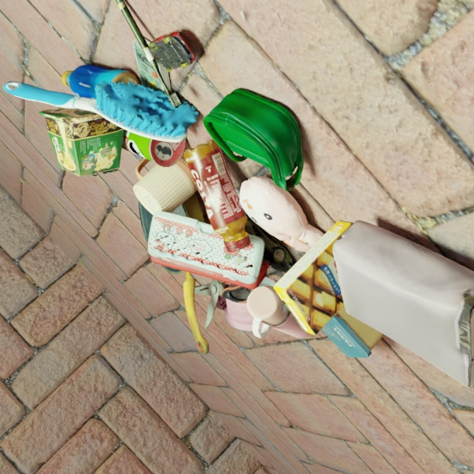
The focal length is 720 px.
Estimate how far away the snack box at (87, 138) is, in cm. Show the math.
Opposite edges: (48, 134), (125, 134)
Real size: about 13.1 cm
Size in pixels = 125 - 48 = 77 px
Depth = focal length * real size / size in pixels = 720 * 13.1 / 77 = 122.5 cm
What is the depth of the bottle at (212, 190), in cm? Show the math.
Opposite edges: (198, 144), (240, 248)
Real size: about 17.6 cm
Size in pixels = sqrt((240 - 198)^2 + (248 - 144)^2) = 112 px
Depth = focal length * real size / size in pixels = 720 * 17.6 / 112 = 113.1 cm
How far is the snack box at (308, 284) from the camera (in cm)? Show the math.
Opposite edges: (278, 296), (352, 224)
Real size: about 14.2 cm
Size in pixels = sqrt((352 - 278)^2 + (296 - 224)^2) = 103 px
Depth = focal length * real size / size in pixels = 720 * 14.2 / 103 = 99.3 cm
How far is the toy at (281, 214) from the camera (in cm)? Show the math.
Opposite edges: (244, 181), (310, 248)
Real size: about 14.2 cm
Size in pixels = sqrt((310 - 244)^2 + (248 - 181)^2) = 94 px
Depth = focal length * real size / size in pixels = 720 * 14.2 / 94 = 108.8 cm
